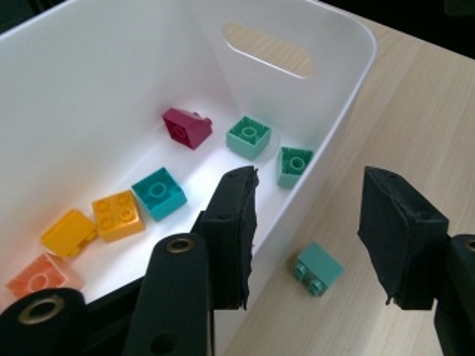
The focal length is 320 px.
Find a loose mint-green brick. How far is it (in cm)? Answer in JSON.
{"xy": [318, 269], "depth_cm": 23.6}
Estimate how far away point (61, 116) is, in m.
0.224
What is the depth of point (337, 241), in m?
0.282
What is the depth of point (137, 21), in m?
0.241
